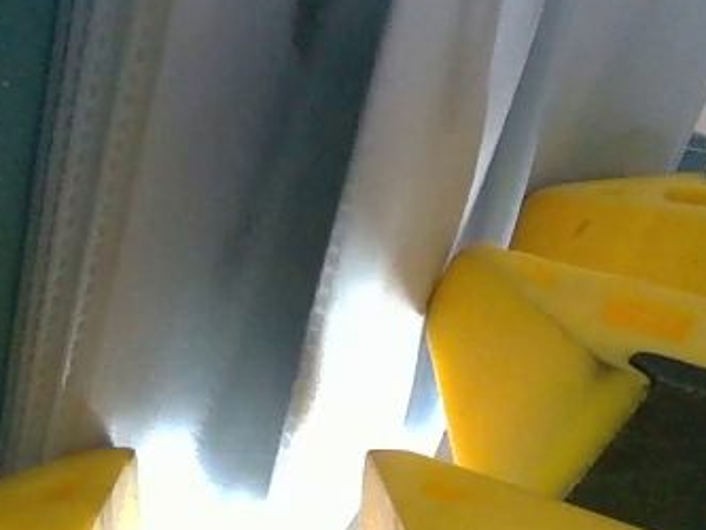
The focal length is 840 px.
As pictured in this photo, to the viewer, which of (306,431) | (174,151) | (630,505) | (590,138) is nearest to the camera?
(174,151)

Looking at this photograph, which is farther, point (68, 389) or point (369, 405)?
point (369, 405)

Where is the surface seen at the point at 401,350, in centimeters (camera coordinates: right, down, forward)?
(0.7, 1.2, 12.6)

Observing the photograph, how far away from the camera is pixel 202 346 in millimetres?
92

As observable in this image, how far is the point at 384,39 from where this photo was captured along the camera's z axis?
3.42 inches

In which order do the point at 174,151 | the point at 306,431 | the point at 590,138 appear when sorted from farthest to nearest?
the point at 590,138 → the point at 306,431 → the point at 174,151

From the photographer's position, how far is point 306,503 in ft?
0.420

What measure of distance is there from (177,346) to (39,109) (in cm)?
3.2

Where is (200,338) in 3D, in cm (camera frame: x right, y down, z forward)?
(-1.7, 0.8, 9.1)

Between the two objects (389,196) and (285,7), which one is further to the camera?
(389,196)

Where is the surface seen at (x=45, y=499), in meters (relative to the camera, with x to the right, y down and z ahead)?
(-0.028, 0.022, 0.076)

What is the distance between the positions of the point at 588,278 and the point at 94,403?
6.6 cm

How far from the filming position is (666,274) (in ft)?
0.484

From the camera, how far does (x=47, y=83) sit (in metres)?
0.065

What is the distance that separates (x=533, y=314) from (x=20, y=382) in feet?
0.197

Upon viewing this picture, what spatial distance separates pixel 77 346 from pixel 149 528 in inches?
1.45

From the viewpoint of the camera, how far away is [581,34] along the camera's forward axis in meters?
0.122

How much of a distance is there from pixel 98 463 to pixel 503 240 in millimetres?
80

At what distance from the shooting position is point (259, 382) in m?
0.103

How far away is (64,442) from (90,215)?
0.025m

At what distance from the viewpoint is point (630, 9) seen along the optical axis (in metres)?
0.129

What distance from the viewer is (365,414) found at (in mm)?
126

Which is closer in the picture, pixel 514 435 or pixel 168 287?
pixel 168 287
